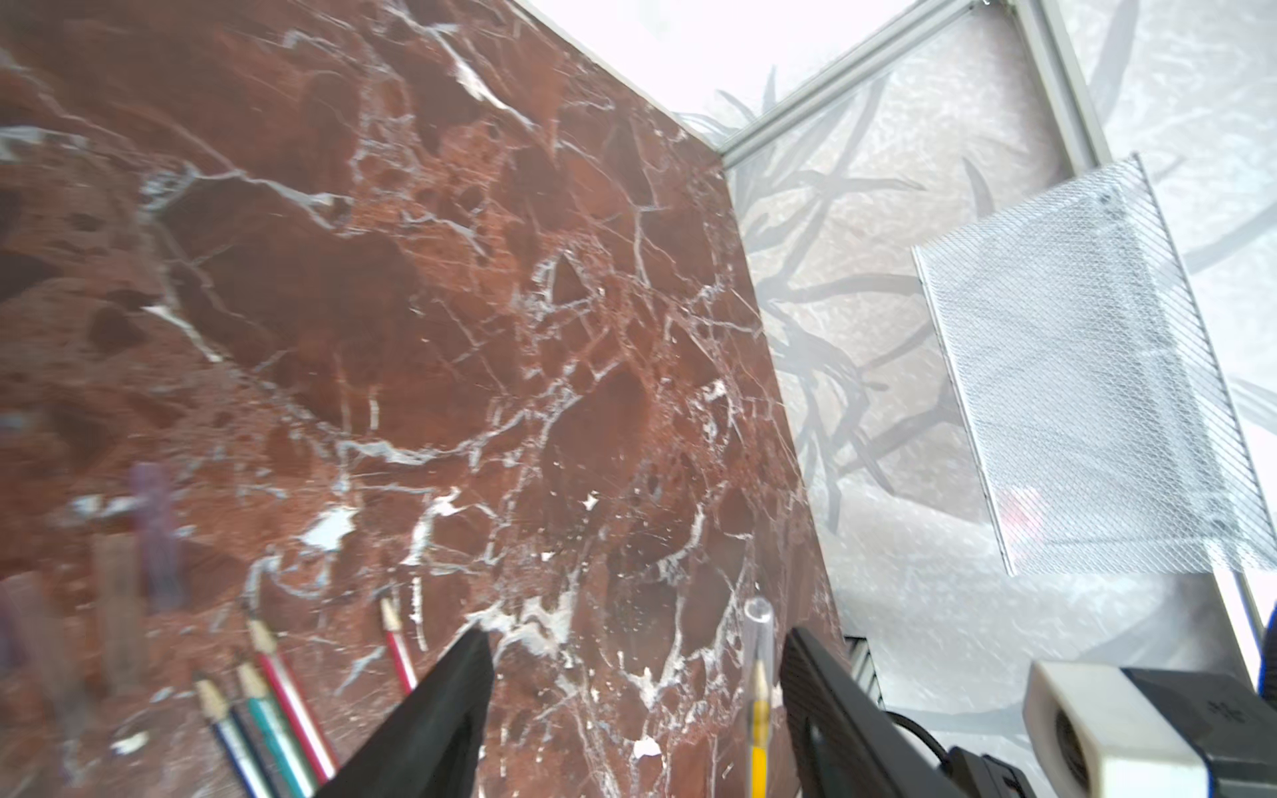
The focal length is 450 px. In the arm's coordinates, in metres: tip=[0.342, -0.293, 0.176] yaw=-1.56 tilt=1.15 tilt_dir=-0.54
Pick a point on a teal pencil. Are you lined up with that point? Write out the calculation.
Teal pencil: pixel (263, 710)
Spot straight below the gripper: (346, 633)
Error right in the picture ≈ -0.023 m
Error up in the picture ≈ -0.024 m
Picture right, in the arm's axes = (cos(yaw), sin(yaw)) = (cos(-1.56), sin(-1.56)) = (0.011, -1.000)
Picture up, in the arm's axes = (-sin(yaw), cos(yaw)) = (1.000, 0.011)
Move = error right × picture right + error up × picture up = -0.023 × (0.011, -1.000) + (-0.024) × (1.000, 0.011) = (-0.024, 0.023) m
Goal = tip + move = (0.342, -0.293) + (-0.024, 0.023) = (0.318, -0.270) m
Distance to move = √((-0.024)² + 0.023²) = 0.033 m
Lined up (within 0.02 m)? 0.033 ≥ 0.02, so no
